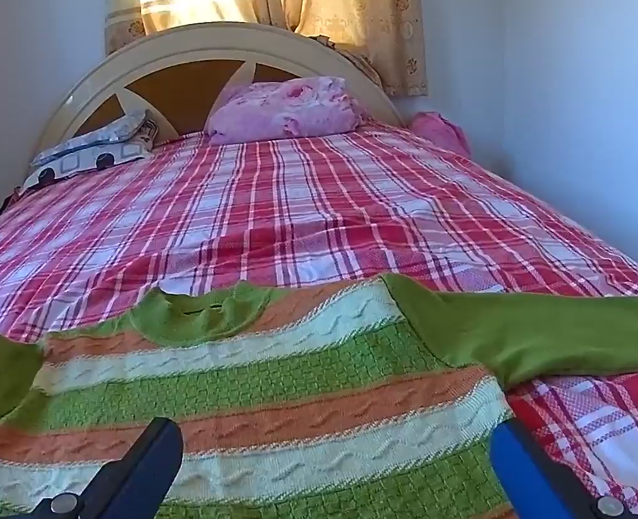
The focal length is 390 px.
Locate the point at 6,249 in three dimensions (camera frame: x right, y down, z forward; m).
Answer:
(-0.720, -0.053, 0.687)

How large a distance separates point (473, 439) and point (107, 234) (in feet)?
2.207

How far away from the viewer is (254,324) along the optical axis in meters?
0.349

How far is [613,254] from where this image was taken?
0.469m

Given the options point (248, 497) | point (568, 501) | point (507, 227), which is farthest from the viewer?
point (507, 227)

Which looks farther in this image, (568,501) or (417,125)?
(417,125)

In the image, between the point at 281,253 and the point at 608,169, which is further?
the point at 608,169

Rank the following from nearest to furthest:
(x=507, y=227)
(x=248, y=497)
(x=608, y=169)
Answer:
(x=248, y=497)
(x=507, y=227)
(x=608, y=169)

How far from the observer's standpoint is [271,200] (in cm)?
69.6

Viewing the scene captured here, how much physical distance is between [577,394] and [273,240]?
0.398m

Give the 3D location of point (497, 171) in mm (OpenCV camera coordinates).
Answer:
(1002, -526, 2023)

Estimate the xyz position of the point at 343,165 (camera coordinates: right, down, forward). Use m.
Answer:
(0.055, -0.217, 0.885)

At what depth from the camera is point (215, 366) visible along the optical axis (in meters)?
0.296

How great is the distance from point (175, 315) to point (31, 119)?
194.3cm

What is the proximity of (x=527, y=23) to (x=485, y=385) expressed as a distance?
203.5 cm

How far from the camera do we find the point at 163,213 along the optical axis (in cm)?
70.0

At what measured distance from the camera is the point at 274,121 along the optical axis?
1.307m

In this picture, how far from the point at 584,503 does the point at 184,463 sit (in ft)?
0.711

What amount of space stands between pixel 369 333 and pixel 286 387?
7.7cm

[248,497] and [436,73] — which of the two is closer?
[248,497]

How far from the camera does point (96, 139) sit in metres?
1.347

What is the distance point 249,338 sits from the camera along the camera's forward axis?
331 mm

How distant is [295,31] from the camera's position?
1591 mm
